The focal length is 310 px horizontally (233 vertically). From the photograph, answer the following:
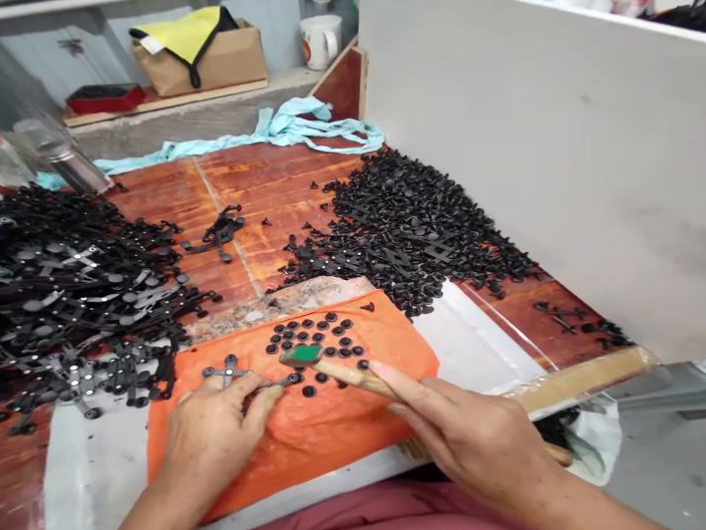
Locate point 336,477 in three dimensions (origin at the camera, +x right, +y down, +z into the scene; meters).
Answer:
(-0.017, 0.272, 0.293)

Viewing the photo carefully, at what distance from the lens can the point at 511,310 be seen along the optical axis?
442 millimetres

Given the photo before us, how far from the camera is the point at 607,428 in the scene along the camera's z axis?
0.86m

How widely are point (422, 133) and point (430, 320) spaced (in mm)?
429

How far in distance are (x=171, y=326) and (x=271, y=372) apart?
15.1 cm

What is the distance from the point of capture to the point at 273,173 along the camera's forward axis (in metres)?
0.62

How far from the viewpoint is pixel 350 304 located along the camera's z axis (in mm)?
407

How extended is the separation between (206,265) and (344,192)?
0.29 meters

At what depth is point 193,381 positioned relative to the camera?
340 mm

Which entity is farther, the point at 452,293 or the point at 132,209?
the point at 132,209

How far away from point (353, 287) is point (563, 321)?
0.888ft

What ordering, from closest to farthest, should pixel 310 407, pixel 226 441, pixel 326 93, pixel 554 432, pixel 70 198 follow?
pixel 226 441 < pixel 310 407 < pixel 70 198 < pixel 326 93 < pixel 554 432

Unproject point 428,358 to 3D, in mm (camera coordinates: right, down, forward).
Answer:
(82, 142, 366)

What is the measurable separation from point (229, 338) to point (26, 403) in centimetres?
25.0

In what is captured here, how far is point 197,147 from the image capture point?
0.66 m

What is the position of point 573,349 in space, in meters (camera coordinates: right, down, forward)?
(0.260, 0.136, 0.410)

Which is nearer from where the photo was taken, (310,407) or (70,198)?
(310,407)

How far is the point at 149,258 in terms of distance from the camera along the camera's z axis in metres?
0.43

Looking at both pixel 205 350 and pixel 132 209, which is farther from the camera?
pixel 132 209

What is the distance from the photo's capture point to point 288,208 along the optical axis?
1.840 ft

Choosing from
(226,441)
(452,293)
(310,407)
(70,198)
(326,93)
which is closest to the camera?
(226,441)

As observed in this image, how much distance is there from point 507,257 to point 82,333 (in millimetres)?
611

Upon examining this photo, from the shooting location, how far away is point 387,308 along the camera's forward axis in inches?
16.11
